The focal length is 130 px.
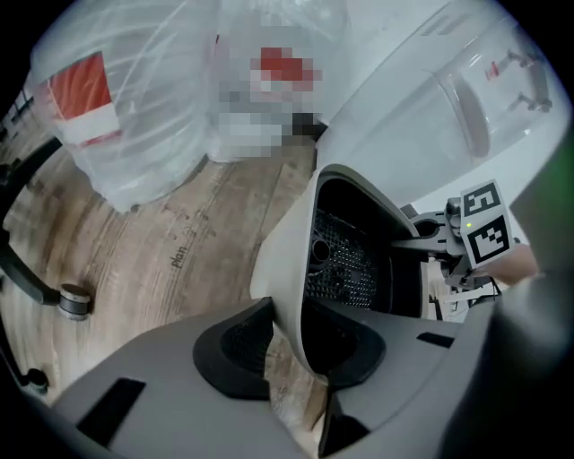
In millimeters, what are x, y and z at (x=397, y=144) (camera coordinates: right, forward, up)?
(248, 222, 191)

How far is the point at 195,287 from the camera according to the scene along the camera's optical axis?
0.196m

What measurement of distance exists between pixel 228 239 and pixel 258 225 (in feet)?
0.226

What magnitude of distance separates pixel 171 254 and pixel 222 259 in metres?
0.093

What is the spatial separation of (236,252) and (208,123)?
288 mm

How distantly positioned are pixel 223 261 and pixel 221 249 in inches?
0.87

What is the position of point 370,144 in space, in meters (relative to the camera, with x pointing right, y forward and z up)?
(0.190, 0.247, 0.194)

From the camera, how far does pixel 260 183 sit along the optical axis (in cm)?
31.4

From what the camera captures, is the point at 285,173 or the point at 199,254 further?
the point at 285,173

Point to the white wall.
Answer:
(381, 40)

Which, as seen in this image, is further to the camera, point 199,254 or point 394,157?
point 394,157

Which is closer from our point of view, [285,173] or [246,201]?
[246,201]

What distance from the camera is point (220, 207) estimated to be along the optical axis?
0.835 feet

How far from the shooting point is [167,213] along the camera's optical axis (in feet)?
0.673

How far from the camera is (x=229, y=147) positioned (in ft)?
0.915

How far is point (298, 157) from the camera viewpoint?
0.410 m

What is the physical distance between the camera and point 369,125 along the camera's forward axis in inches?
8.45

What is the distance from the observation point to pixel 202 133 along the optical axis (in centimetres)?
22.1
